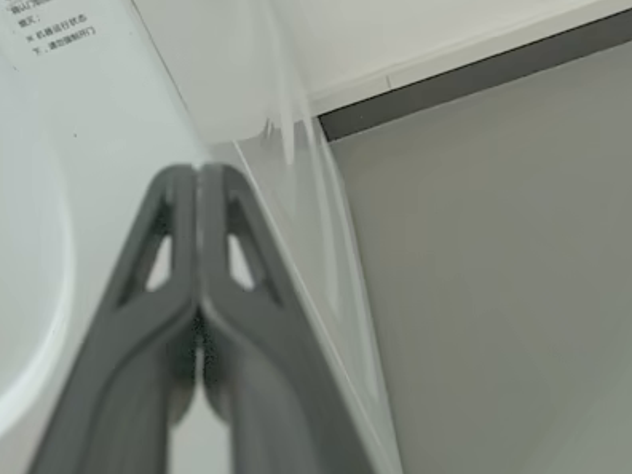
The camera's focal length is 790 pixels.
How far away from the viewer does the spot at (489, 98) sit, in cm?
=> 104.7 cm
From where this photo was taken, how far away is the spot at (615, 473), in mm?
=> 636 mm
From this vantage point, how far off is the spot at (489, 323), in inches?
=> 30.7 in
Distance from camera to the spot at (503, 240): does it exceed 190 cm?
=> no
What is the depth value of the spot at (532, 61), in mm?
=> 1031 mm
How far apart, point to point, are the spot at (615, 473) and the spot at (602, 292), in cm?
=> 18.1 cm
